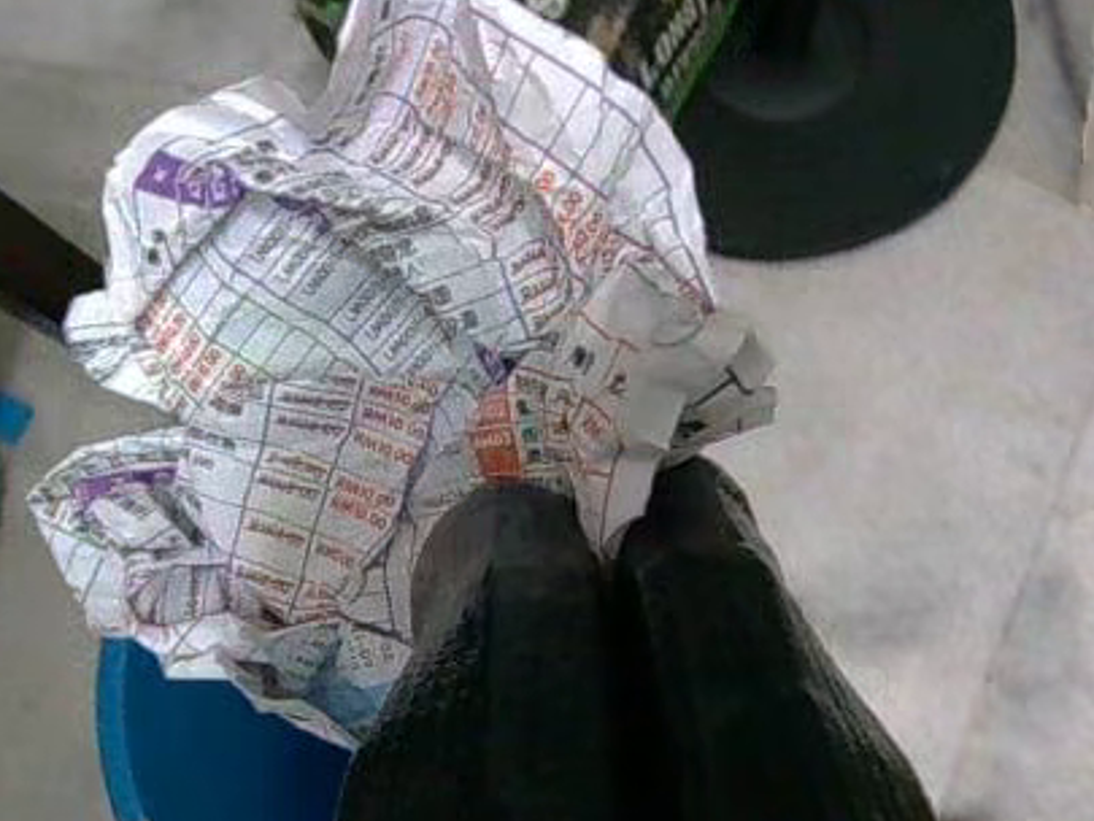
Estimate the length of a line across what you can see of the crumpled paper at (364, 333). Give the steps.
Real span ≈ 8.0 cm
Edges: (63, 571), (652, 106)
Span in the image = √((652 - 63)² + (571 - 106)²) = 750 px
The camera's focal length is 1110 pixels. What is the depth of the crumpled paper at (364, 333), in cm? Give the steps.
Distance = focal length × real span / span in the image = 1110 × 8.0 / 750 = 11.8 cm
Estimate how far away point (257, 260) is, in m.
0.113
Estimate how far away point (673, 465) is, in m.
0.094
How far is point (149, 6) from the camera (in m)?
0.789
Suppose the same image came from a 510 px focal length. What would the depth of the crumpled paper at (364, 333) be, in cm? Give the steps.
Distance = focal length × real span / span in the image = 510 × 8.0 / 750 = 5.4 cm
